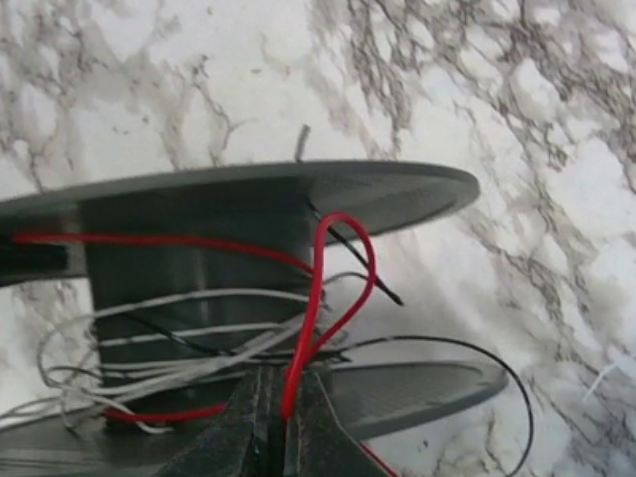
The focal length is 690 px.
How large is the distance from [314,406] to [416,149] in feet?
0.979

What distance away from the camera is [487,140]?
1.281 ft

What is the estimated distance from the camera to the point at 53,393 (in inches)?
15.36

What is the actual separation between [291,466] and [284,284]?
0.130m

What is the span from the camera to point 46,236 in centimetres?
19.2

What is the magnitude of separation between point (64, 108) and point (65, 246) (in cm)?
27.1

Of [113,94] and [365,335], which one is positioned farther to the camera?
[113,94]

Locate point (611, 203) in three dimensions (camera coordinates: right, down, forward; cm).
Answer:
(15.6, -1.8, 36.8)

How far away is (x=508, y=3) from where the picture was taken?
1.354 feet

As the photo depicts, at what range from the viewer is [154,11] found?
1.491 feet

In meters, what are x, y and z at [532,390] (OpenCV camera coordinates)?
(0.110, 0.078, 0.347)

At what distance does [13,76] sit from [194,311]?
32.7cm

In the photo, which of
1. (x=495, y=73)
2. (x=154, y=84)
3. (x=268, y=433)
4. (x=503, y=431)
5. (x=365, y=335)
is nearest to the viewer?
(x=268, y=433)

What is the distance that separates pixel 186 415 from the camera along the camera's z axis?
0.634 ft

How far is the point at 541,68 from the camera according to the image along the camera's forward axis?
397 mm

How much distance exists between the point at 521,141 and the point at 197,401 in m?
0.260

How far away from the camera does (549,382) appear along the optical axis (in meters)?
0.347

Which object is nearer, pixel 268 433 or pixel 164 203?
pixel 268 433

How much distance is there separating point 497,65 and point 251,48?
148mm

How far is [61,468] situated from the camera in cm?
16.6

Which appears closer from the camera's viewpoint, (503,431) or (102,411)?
(102,411)

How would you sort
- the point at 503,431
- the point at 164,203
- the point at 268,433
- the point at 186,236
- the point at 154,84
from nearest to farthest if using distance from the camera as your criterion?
the point at 268,433, the point at 164,203, the point at 186,236, the point at 503,431, the point at 154,84

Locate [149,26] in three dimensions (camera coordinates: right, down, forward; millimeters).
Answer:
(-108, -135, 452)
